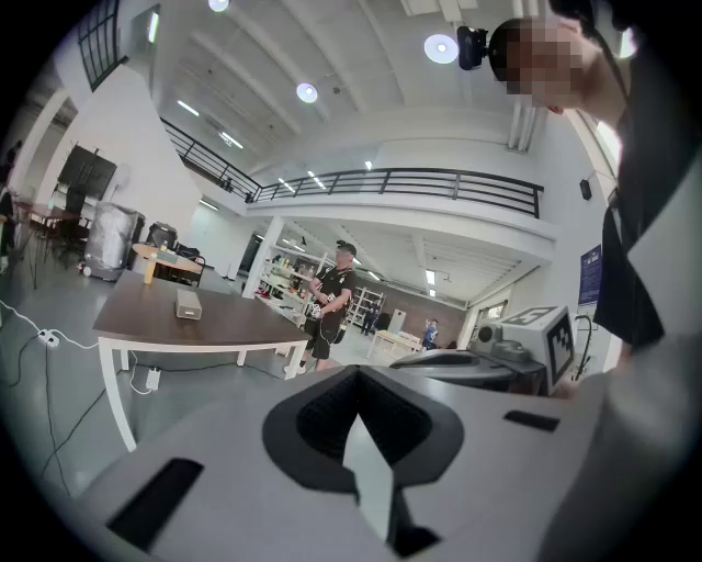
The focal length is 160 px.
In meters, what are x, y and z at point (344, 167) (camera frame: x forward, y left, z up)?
(5.306, 0.317, 4.161)

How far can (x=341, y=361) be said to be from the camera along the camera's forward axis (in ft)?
10.403

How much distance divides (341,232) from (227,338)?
3.558m

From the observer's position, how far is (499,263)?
8.162ft

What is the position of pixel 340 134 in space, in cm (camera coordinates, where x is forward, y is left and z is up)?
(396.2, 39.0, 439.1)

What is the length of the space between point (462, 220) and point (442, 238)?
0.376 m

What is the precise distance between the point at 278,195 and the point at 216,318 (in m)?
5.395

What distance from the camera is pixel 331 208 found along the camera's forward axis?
9.825 ft

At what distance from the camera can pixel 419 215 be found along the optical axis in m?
2.217

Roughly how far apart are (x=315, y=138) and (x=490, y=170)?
521.0 centimetres

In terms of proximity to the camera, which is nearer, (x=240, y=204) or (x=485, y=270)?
(x=485, y=270)

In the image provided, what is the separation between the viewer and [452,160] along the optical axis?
7.784ft

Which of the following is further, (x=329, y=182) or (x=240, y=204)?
(x=240, y=204)

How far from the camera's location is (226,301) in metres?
1.094

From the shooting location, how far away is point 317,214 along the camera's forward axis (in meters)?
3.120

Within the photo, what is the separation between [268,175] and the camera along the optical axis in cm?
660.5

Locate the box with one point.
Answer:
[189, 304]

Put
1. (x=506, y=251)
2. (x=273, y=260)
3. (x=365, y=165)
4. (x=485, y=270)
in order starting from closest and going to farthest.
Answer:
(x=506, y=251) < (x=485, y=270) < (x=273, y=260) < (x=365, y=165)
